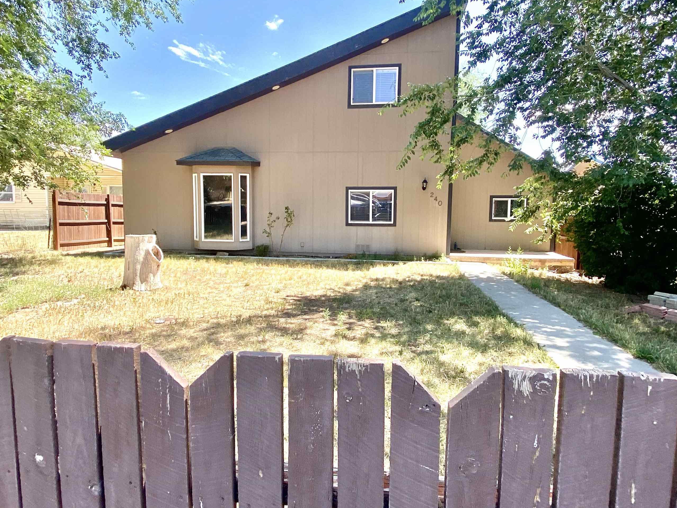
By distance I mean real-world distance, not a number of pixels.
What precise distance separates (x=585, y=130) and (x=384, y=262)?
4.70m

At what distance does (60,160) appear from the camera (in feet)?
23.3

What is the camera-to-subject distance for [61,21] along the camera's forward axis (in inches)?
321

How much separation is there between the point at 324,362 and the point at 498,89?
257 inches

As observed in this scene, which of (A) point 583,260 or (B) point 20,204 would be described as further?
(B) point 20,204

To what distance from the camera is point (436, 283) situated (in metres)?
6.36

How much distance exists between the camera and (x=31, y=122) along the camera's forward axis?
19.5 feet

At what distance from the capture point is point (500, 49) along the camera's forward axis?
20.0 ft

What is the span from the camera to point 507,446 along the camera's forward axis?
3.13ft

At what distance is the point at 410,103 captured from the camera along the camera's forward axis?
23.5 ft

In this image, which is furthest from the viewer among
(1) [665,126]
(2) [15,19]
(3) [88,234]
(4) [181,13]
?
(3) [88,234]

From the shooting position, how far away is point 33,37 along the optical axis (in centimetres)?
633

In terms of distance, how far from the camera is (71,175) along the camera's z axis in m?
7.24

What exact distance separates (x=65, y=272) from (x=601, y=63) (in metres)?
9.98

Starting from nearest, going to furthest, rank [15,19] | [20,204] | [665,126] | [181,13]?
[665,126] < [15,19] < [181,13] < [20,204]

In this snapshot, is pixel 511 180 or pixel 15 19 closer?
pixel 15 19

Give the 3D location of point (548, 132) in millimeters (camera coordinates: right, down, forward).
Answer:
(3453, -2000, 5754)

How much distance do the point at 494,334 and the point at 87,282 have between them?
6189 millimetres

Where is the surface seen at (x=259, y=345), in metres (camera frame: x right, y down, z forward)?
(-0.72, 0.83, 3.23)

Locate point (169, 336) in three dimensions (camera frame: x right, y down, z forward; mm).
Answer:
(-1681, 814, 3485)

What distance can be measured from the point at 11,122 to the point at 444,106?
780 cm

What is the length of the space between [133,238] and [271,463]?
5.46 metres
